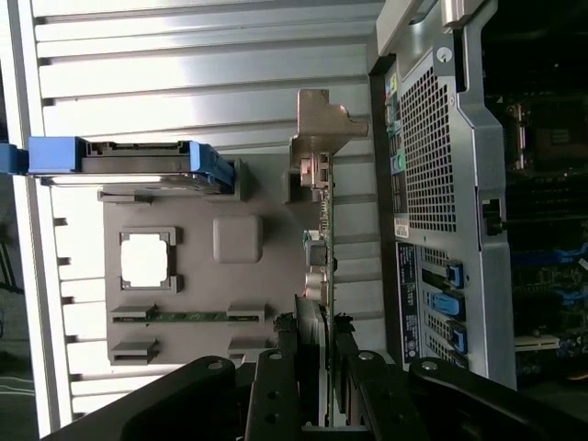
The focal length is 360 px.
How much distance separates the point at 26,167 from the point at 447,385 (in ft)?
0.779

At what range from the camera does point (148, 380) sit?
14.47 inches

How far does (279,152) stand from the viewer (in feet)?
1.185

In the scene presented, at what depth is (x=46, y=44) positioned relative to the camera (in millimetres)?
359

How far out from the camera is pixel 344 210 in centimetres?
36.4

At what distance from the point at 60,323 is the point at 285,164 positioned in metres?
0.280

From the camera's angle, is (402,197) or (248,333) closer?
(402,197)

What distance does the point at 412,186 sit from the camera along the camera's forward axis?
0.295m

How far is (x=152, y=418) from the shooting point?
0.080 metres

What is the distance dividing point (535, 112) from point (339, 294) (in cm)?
25.8

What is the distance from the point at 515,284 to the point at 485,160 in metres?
0.214

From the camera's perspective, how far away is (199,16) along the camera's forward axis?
0.357m

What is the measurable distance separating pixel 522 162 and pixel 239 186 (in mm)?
268

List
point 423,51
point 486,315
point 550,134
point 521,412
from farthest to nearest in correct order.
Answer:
point 550,134 > point 423,51 > point 486,315 > point 521,412

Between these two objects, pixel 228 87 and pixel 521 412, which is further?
pixel 228 87

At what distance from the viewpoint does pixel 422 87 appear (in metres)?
0.262

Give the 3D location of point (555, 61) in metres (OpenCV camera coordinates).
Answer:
(0.250, -0.156, 0.341)

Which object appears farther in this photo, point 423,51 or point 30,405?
point 30,405

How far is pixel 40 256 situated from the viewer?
361 millimetres

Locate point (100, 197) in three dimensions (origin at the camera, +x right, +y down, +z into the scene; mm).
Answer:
(-169, -24, 316)

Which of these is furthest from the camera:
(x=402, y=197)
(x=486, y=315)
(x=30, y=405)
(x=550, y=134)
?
(x=30, y=405)

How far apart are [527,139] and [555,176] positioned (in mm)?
46

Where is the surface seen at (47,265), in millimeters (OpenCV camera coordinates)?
(-248, 40, 361)
